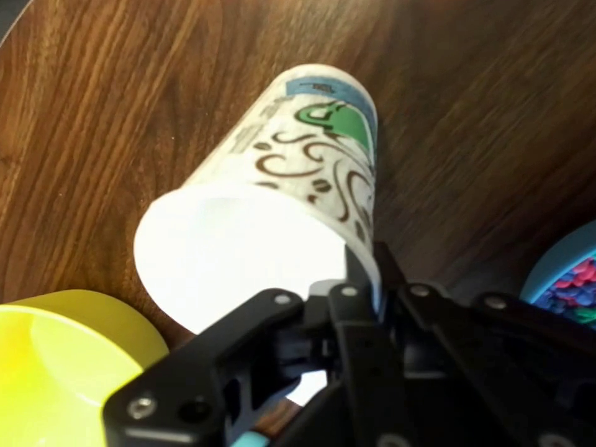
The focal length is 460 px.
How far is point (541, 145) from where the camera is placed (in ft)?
0.810

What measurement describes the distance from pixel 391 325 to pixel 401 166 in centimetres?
14.6

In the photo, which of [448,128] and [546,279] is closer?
[546,279]

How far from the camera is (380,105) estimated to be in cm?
25.0

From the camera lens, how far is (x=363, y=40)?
238 mm

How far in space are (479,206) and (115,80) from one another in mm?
225

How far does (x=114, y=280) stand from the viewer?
0.333m

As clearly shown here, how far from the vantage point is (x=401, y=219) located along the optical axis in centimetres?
27.7

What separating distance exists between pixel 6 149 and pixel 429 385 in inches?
12.33

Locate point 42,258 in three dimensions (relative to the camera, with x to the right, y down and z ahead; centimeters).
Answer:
(-19.2, 2.6, 33.5)

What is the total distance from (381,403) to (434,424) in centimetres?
1.4

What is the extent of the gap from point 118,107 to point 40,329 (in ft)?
0.669

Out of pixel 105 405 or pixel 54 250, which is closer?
pixel 105 405

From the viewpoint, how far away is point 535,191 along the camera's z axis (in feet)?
0.845

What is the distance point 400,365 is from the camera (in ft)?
0.300

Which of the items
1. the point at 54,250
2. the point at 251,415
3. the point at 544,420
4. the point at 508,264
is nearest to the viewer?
the point at 544,420

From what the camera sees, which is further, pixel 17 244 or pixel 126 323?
pixel 17 244

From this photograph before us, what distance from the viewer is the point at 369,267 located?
0.459 ft

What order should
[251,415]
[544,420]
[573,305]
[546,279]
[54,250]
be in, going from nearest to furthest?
[544,420] → [251,415] → [546,279] → [573,305] → [54,250]

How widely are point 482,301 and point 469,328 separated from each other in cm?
2.3

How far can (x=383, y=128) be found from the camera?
25.5cm

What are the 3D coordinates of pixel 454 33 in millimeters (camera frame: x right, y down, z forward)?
(77, -95, 230)

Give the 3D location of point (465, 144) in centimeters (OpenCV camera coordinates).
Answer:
(9.1, -4.3, 25.2)
